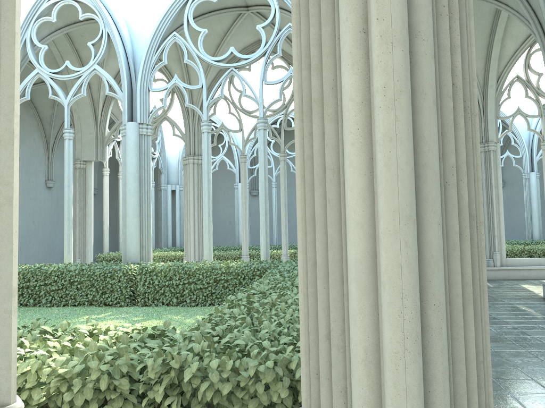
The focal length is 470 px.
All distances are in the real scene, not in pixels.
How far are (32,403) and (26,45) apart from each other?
11319 mm

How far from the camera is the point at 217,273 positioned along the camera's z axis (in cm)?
961

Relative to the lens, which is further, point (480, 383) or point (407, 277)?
point (480, 383)

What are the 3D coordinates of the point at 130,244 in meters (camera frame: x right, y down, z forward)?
(-3.13, 0.90, 10.42)

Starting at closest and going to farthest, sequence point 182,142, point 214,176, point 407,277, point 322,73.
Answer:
point 407,277, point 322,73, point 182,142, point 214,176

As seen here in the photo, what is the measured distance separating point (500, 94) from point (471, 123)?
47.3 ft

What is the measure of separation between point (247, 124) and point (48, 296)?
17.1m

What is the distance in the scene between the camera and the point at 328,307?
175cm

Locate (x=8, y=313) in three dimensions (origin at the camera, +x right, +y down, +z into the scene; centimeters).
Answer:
(-111, 46, 198)

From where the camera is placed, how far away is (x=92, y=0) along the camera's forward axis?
11.1 meters

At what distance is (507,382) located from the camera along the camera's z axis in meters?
4.55

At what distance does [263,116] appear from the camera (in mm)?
10497

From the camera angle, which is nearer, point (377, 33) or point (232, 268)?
point (377, 33)

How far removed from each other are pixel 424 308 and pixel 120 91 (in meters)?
10.6

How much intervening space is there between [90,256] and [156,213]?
43.0 feet

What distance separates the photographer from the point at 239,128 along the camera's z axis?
15.4 metres

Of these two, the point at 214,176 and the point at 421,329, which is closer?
the point at 421,329

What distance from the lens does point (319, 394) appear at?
5.83ft

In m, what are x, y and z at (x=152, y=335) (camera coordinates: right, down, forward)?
(-0.75, 0.82, 2.94)

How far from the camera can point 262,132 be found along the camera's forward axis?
34.4ft

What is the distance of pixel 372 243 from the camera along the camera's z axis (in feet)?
5.29

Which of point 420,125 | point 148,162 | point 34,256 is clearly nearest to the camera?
point 420,125

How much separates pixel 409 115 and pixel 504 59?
1442 cm
